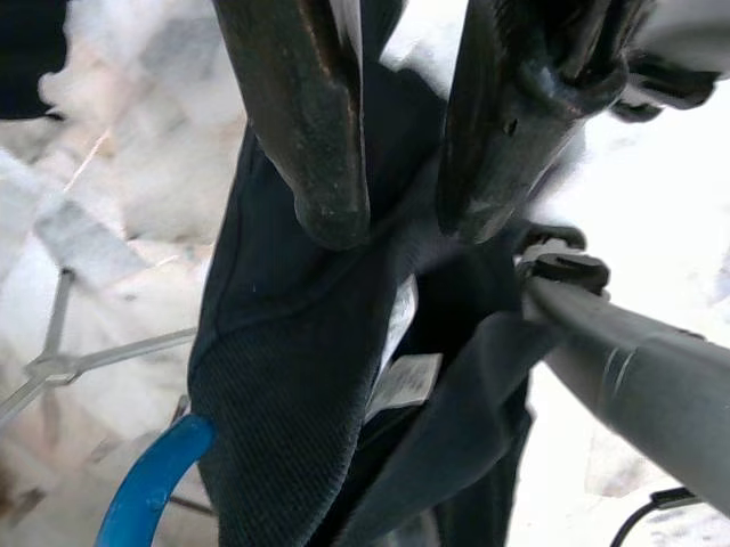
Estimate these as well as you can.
(1) Tell me the distance between the camera and the point at (584, 177). [mm] Format: JSON
Solution: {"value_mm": 736}
(2) Point to the blue hook, then give the depth in mm. Format: JSON
Solution: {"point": [147, 490], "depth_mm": 79}
(3) The point at (591, 474) and the point at (452, 223): which of them is farther from the lens? Format: JSON
Solution: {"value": "point at (591, 474)"}
